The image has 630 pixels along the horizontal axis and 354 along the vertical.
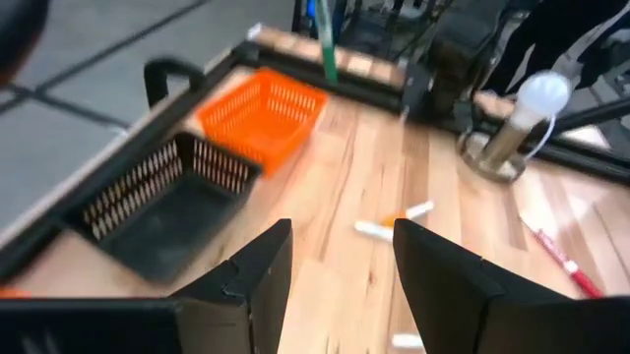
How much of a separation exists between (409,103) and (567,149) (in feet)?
0.943

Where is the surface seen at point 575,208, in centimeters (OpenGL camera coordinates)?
(38.3, -4.3, -46.7)

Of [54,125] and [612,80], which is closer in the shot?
[54,125]

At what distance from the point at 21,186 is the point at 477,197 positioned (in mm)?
1665

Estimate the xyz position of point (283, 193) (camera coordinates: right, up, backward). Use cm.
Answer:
(-4.0, -1.6, -39.0)

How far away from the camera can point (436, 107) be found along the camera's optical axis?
528 mm

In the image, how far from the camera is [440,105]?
1.710ft

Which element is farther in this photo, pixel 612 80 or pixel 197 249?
pixel 612 80

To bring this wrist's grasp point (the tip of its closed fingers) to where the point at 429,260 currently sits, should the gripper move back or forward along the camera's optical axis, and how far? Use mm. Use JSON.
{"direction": "back", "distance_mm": 29}

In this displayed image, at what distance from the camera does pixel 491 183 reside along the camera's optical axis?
1.549ft

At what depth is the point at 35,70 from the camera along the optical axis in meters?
1.812

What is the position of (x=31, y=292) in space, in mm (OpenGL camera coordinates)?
(-240, -95, -265)

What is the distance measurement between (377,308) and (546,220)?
0.976ft

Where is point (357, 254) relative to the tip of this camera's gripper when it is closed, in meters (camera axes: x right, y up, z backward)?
(0.034, -0.062, -0.240)

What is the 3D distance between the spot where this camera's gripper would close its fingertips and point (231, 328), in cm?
6.4

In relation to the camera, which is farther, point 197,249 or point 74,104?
point 74,104

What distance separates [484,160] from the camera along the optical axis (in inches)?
18.89

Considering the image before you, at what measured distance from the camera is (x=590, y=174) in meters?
0.530

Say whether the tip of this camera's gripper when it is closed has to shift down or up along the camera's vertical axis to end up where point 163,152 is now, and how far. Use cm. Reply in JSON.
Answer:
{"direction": "up", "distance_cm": 4.8}

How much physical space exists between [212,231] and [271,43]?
0.464m

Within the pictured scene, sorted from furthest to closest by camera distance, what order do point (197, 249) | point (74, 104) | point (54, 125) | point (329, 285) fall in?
point (74, 104) → point (54, 125) → point (329, 285) → point (197, 249)

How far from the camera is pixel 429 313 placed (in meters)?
0.082

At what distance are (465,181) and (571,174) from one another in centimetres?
21.6

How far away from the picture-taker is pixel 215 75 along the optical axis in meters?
0.511

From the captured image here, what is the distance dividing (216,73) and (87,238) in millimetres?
341

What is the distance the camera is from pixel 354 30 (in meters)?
2.355

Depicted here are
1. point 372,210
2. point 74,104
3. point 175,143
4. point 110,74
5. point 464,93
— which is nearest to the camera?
point 175,143
